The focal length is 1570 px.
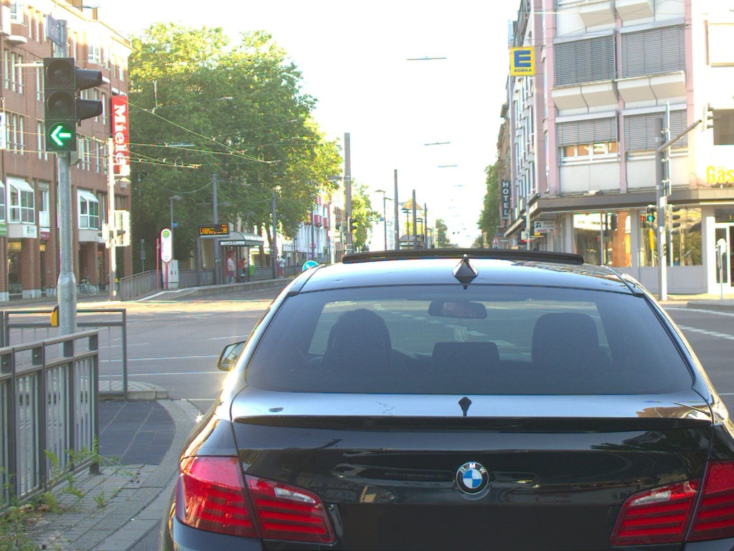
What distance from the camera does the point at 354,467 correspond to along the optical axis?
12.4ft

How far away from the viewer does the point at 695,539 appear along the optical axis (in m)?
3.87

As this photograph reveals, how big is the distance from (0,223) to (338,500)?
75.0 m

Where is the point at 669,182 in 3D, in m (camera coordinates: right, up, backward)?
(11.04, 3.40, -57.33)

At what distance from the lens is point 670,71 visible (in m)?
57.1

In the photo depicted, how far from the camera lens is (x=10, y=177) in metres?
78.1

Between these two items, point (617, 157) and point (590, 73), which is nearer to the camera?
point (617, 157)

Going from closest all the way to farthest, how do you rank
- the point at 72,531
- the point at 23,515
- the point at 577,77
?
the point at 23,515 → the point at 72,531 → the point at 577,77

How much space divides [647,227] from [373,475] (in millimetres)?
55951

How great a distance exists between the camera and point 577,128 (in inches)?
2376

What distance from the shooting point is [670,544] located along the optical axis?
153 inches

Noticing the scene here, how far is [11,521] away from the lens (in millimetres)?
7855

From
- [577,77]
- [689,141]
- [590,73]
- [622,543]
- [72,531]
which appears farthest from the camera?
[590,73]

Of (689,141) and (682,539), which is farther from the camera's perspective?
(689,141)

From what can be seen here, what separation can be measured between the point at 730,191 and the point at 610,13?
27.8 ft

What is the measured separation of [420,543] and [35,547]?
431 centimetres

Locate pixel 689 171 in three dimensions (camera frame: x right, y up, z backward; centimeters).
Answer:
(1163, 371, -5653)

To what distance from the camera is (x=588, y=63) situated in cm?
5982

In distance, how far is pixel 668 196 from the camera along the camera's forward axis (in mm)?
56821

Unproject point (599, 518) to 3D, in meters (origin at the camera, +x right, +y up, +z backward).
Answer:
(0.56, -0.58, -3.79)

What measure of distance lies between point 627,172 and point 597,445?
183ft

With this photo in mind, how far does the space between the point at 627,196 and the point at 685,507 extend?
181 feet

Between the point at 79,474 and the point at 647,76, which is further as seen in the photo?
the point at 647,76
